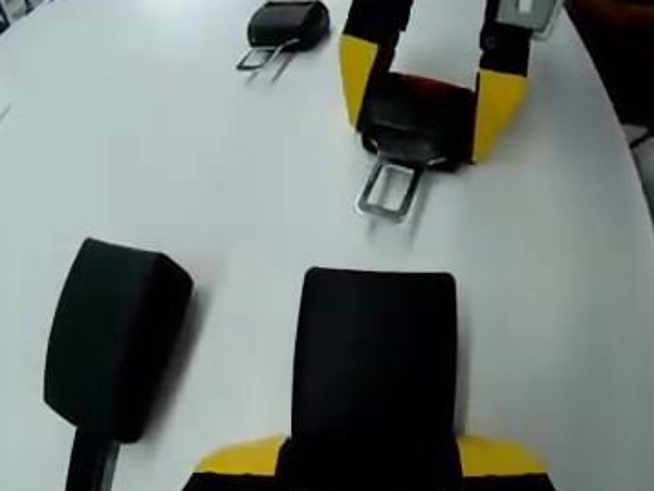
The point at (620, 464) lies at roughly 10.1 cm from the camera.
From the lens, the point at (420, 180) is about 16.9 cm away.
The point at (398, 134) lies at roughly 17.2 cm from the camera.
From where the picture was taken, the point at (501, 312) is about 14.0 cm away.
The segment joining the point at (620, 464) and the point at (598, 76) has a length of 25.5 cm.
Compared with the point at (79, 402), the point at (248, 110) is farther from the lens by 9.7 cm.
